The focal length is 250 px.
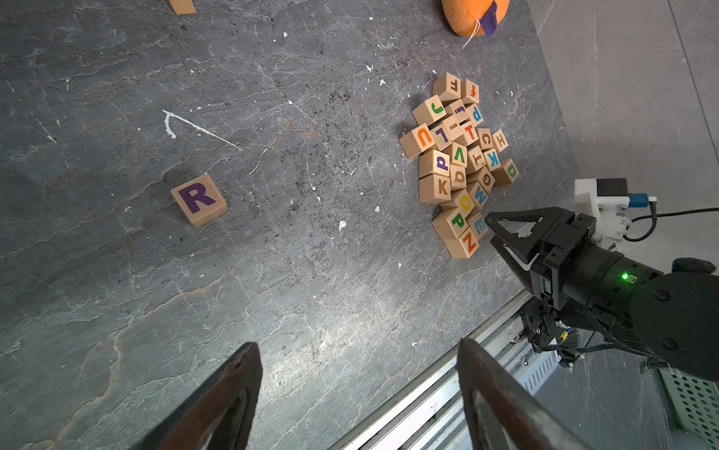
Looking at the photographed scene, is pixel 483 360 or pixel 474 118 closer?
pixel 483 360

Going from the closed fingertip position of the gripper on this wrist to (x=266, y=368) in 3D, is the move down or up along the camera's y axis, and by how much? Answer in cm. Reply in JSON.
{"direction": "down", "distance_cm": 8.2}

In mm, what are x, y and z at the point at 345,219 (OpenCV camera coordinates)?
(-15, 3, 292)

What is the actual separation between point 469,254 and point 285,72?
30.9cm

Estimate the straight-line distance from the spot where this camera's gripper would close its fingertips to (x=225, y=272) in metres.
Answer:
0.182

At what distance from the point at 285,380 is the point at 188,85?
0.278 metres

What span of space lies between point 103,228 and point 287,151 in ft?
0.532

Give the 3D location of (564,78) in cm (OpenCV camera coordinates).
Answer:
(49.3, -30.7, 60.0)

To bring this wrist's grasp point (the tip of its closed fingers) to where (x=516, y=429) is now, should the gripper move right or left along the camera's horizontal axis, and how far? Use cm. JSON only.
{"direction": "right", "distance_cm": 3.6}

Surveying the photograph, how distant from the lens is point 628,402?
52.7cm

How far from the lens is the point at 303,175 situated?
0.908 ft

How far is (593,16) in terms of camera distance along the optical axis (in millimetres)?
537

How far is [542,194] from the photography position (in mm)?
496

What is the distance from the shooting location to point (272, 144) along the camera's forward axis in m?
0.266

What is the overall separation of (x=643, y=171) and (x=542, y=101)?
26.5 centimetres

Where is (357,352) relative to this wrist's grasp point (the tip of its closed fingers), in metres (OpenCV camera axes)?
(-0.002, 0.090, 0.181)

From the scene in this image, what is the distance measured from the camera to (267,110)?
269mm

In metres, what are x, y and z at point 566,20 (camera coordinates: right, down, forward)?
(0.473, -0.417, 0.570)

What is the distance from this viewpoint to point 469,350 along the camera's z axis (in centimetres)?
8.5

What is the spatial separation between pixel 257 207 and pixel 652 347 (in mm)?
320

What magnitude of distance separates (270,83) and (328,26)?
0.117 m

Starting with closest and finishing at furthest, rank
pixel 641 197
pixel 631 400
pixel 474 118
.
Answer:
pixel 641 197
pixel 474 118
pixel 631 400

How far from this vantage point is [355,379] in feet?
0.890

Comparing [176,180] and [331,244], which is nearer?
[176,180]

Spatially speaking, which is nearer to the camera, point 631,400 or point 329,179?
point 329,179

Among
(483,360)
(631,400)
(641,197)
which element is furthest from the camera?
(631,400)

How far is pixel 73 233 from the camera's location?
188mm
